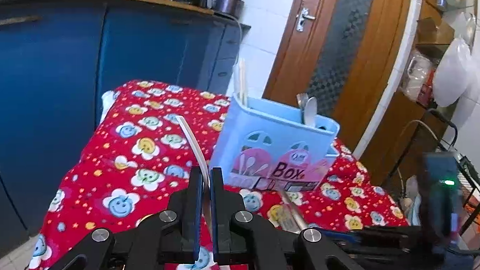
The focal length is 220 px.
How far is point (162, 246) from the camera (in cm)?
6.6
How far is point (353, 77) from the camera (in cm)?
129.6
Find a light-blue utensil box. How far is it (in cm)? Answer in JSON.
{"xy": [265, 148], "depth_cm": 26.4}
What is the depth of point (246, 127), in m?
0.254
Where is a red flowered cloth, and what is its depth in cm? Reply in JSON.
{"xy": [137, 159], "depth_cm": 28.8}
